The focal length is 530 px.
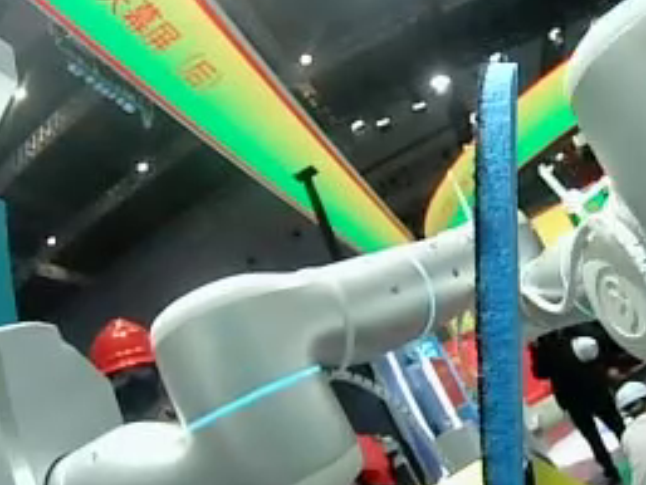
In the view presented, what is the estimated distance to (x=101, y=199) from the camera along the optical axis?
24.069ft

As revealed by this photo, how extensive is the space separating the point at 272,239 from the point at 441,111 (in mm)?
3253

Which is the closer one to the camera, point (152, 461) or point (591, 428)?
point (152, 461)

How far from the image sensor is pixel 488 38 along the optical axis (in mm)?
6925

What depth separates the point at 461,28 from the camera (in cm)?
671.5

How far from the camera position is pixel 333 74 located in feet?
23.12

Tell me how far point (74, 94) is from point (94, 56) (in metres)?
0.64

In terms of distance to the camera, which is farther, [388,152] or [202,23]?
[388,152]

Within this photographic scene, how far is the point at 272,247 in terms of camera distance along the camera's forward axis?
27.057ft

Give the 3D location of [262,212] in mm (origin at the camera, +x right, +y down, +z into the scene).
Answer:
(-975, -475, 8474)

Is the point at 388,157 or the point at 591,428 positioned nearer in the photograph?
the point at 591,428

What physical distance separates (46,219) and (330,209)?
444.7 cm

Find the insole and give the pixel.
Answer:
(498, 451)

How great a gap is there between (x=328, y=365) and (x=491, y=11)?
7.23 meters

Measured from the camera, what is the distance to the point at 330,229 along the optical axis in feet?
27.11

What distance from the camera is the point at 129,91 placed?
225.02 inches

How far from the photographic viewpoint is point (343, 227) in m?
8.51

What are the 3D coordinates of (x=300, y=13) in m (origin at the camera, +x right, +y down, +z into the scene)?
(-0.429, -2.738, 6.118)
